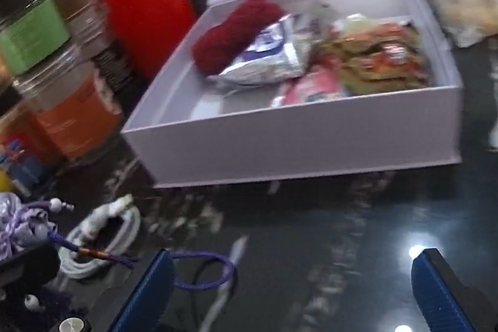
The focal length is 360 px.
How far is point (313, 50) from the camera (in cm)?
28.9
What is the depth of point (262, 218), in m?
0.23
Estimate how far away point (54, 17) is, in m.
0.26
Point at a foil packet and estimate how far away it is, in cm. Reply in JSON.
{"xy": [279, 54], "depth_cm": 29.0}
